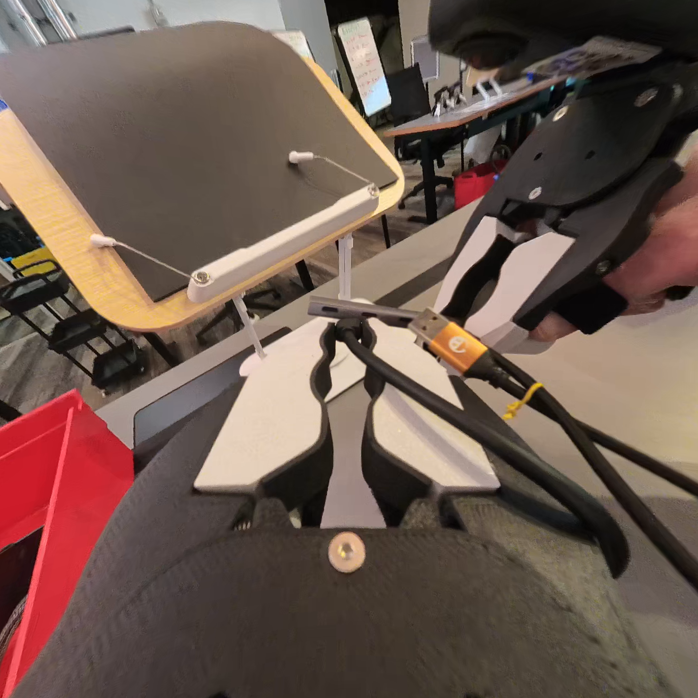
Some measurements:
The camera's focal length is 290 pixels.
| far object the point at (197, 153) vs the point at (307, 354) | the point at (197, 153) |
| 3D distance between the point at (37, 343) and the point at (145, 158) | 3863 millimetres |
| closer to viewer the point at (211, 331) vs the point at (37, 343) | the point at (211, 331) |
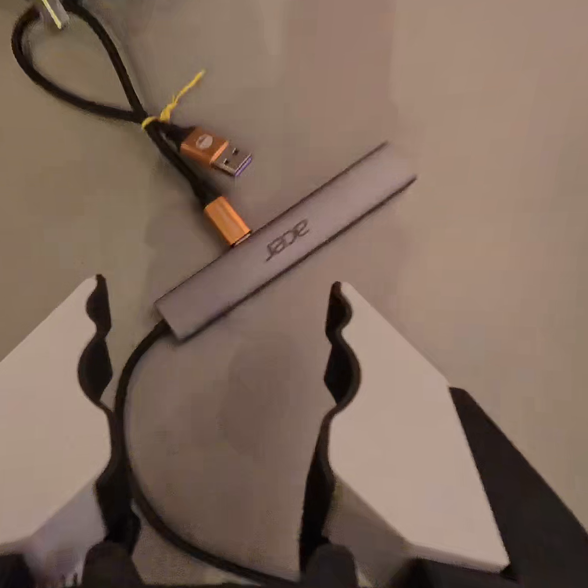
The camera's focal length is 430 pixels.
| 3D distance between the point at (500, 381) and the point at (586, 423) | 34 millimetres |
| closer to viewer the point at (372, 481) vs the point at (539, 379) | the point at (372, 481) |
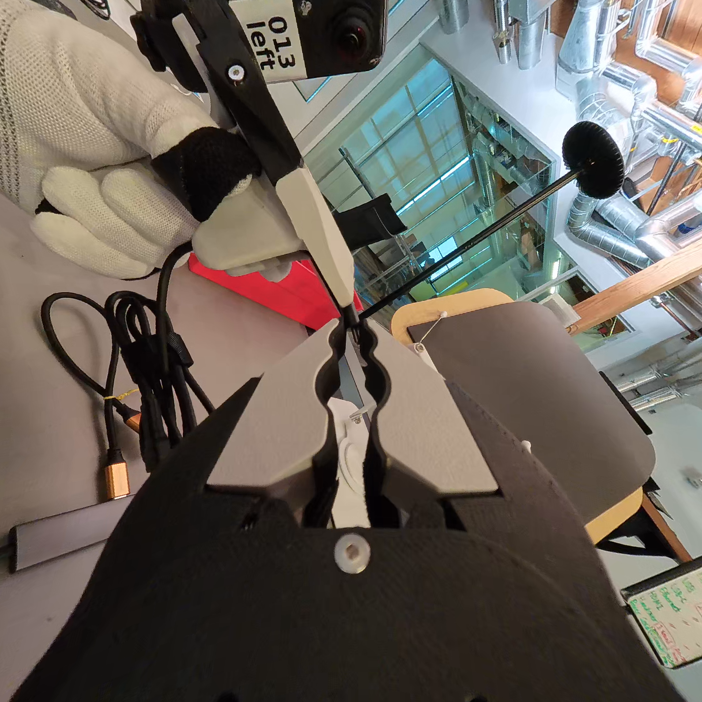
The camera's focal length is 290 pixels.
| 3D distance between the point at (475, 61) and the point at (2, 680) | 5113 millimetres |
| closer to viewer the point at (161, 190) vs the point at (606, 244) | the point at (161, 190) |
